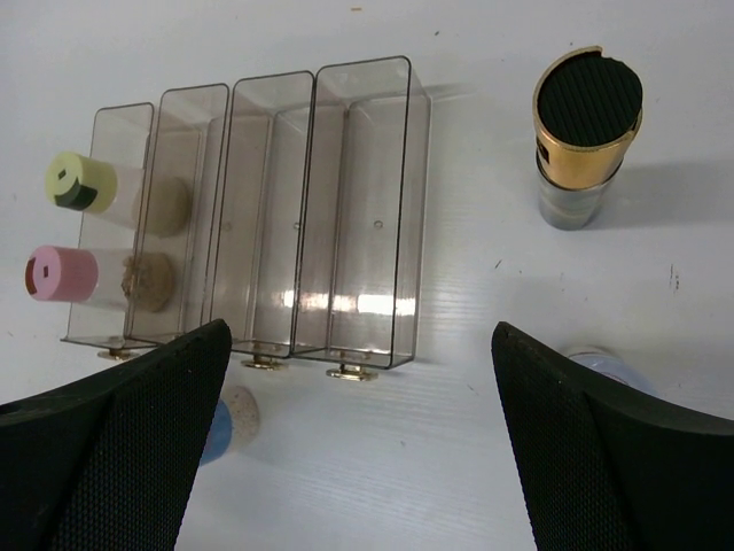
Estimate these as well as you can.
- What distance lies between the pink-capped jar near x=98, y=278 and the tips of the gripper (millimeters)? Reply in plain English.
- About 334 mm straight-line.
